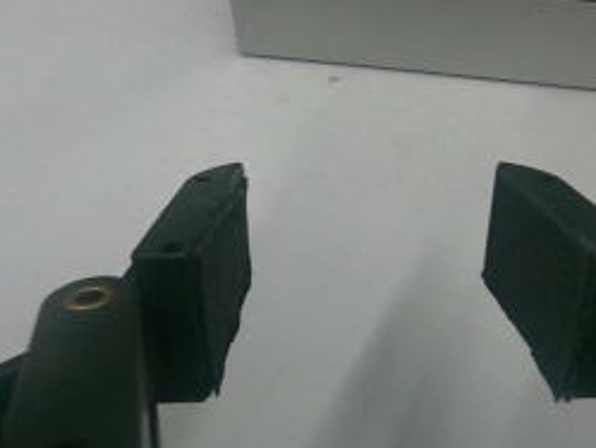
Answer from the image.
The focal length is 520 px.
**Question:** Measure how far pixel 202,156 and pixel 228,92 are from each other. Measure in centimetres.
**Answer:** approximately 3.2 centimetres

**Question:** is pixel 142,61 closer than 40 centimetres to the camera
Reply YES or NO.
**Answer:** YES

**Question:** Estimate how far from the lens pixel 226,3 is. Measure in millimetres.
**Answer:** approximately 233 millimetres

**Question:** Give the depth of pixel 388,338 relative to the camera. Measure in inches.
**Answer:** approximately 5.5 inches

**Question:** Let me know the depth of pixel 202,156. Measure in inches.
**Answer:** approximately 7.3 inches

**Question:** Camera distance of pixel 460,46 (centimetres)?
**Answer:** approximately 17.9 centimetres

